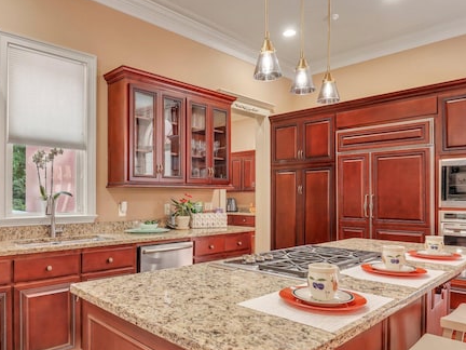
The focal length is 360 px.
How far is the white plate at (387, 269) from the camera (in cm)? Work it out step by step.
Edge pixels: (371, 266), (416, 269)
Actual size ≈ 19.3 cm
Size in the image = sqrt((416 - 371)^2 + (269 - 266)^2) = 45 px
Depth = focal length * actual size / size in the image = 360 * 19.3 / 45 = 154.4 cm
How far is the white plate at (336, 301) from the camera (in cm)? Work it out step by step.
Edge pixels: (292, 294), (353, 299)
Actual size ≈ 18.8 cm
Size in the image = sqrt((353 - 292)^2 + (299 - 294)^2) = 61 px
Depth = focal length * actual size / size in the image = 360 * 18.8 / 61 = 111.0 cm
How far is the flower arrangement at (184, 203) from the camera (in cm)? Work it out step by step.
Edge pixels: (171, 204), (193, 204)
Actual size ≈ 23.7 cm
Size in the image = 193 - 171 = 22 px
Depth = focal length * actual size / size in the image = 360 * 23.7 / 22 = 387.8 cm
